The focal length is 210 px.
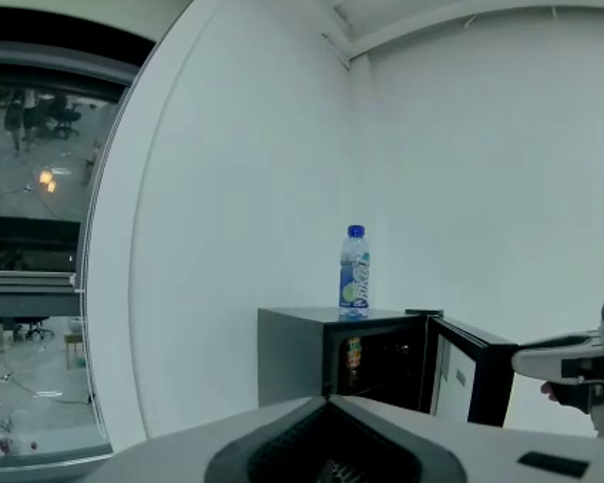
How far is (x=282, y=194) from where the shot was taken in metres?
0.795

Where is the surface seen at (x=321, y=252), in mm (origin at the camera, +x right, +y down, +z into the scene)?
(80, 47, 898)

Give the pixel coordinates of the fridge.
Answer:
(361,358)

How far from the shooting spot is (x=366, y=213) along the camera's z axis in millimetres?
1067

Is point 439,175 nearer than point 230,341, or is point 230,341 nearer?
point 230,341

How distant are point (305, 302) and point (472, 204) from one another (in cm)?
81.8

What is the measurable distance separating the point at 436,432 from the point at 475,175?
107.4 centimetres

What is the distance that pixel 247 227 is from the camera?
675mm

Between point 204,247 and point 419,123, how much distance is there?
1.161m

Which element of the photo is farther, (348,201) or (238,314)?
(348,201)

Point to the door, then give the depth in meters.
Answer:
(475, 372), 0.165 meters

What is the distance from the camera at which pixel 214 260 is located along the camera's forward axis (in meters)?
0.585

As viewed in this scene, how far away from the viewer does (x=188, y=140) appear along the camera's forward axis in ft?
1.907

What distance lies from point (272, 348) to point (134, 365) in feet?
1.139

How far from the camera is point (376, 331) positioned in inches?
15.44

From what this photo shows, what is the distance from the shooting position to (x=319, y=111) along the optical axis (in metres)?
1.033

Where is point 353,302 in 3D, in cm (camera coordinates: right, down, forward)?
(11.2, 13.0, 43.7)

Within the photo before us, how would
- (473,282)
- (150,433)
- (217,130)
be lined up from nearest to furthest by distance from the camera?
(150,433) < (217,130) < (473,282)

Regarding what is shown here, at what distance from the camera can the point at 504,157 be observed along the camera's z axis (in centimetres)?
69.2
